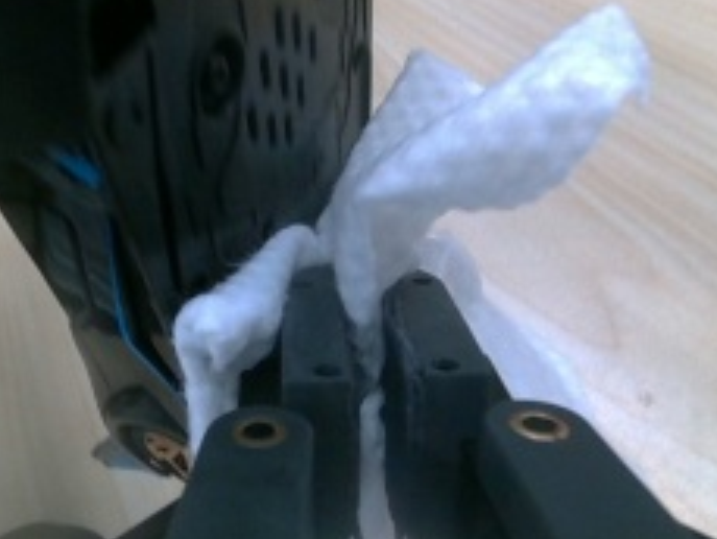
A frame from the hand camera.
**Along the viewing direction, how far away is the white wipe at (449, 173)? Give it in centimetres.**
Around 9.2 cm.

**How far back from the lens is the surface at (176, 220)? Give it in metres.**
That's 0.090 m.

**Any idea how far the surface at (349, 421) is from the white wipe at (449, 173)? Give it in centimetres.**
Around 3.6 cm, point to point.

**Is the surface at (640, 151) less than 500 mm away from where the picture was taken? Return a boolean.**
True

